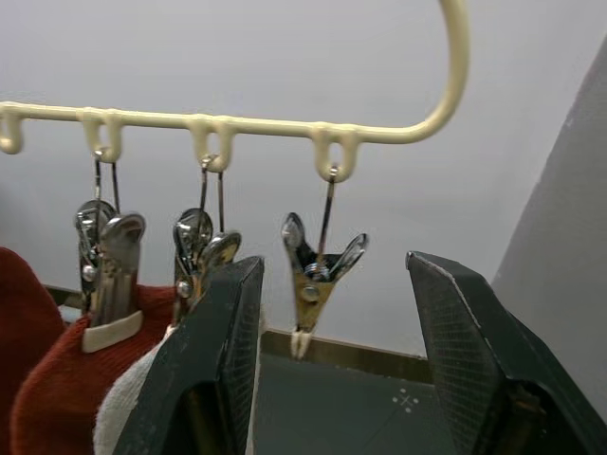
Give me the range from the camera to point (225, 329). No need to be exact. Reply in plain English.
Maybe 0.07 m.

closer to camera: point (584, 93) or point (503, 439)? Reply in plain English.
The closer one is point (503, 439).

Estimate how far from the lens point (128, 396) is. No need to be exact. Reply in plain English.
0.12 m.

So how far away from us is point (169, 310) in this picture? No need to be exact. Reply in plain English.
0.18 m from the camera.

Could you estimate how far point (579, 90) is from the camera? No need to be exact. Reply in plain English.
Maybe 0.70 m.

Say the depth of point (505, 409). No need to be exact. Reply in plain English.
0.06 m, roughly.

Can you estimate how far point (128, 396) is from point (169, 310)? No need to be exact. Reply in plain English.
0.06 m

